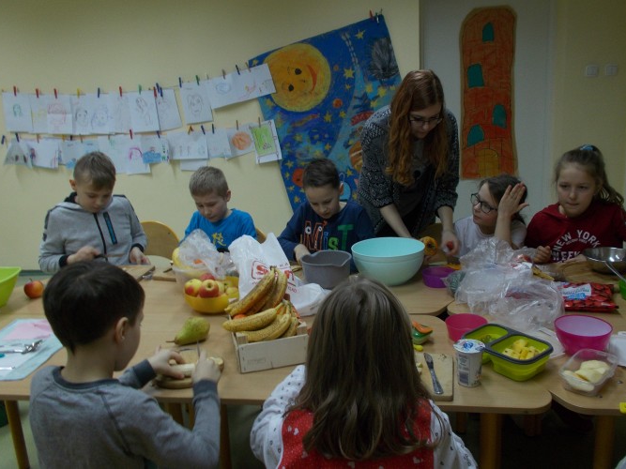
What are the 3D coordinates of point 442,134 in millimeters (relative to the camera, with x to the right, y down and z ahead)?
(557, -429, 2170)

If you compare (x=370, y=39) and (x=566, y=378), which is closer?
(x=566, y=378)

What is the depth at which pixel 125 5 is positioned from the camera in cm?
381

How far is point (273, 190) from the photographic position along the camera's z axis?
13.1 ft

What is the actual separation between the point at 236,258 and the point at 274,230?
7.47 feet

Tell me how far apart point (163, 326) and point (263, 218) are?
8.03 feet

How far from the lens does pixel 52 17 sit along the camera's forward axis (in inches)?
154

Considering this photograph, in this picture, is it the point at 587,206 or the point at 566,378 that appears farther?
the point at 587,206

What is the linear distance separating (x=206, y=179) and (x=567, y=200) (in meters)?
1.61

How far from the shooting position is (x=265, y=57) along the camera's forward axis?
3709 mm

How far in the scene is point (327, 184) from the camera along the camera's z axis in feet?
7.03

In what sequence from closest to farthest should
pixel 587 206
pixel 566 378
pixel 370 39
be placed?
pixel 566 378
pixel 587 206
pixel 370 39

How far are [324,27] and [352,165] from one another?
0.99m

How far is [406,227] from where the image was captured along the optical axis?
2.44 metres

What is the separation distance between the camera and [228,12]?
3.70 metres

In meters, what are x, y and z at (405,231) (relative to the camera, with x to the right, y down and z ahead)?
(0.40, -0.01, 2.19)

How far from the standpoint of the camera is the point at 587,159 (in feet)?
6.68

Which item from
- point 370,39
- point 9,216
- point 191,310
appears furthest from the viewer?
point 9,216

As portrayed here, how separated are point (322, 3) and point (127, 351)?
3064mm

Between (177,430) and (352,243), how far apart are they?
1.29m

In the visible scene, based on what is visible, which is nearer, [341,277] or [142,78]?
[341,277]

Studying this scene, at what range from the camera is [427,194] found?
236 centimetres

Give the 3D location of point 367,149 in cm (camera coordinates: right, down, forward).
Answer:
(24, -38, 226)
